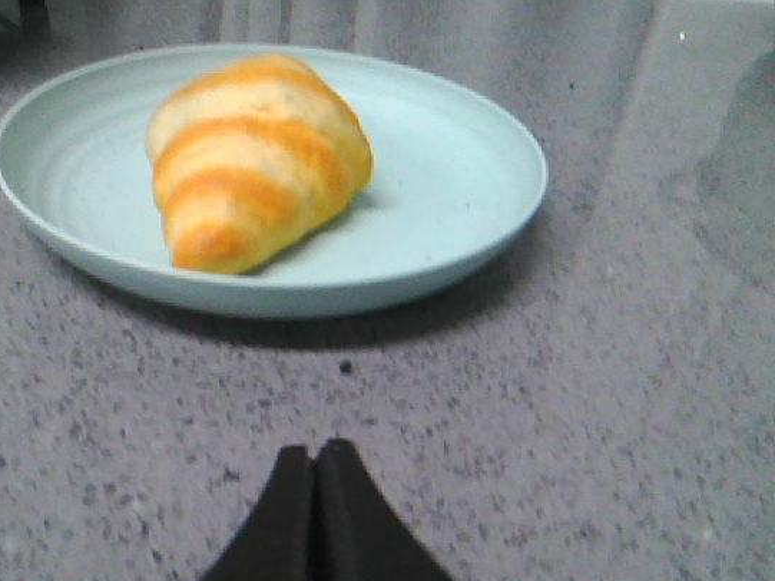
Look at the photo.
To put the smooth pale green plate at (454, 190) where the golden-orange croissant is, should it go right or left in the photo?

left

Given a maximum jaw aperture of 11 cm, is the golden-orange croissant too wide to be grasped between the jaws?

no

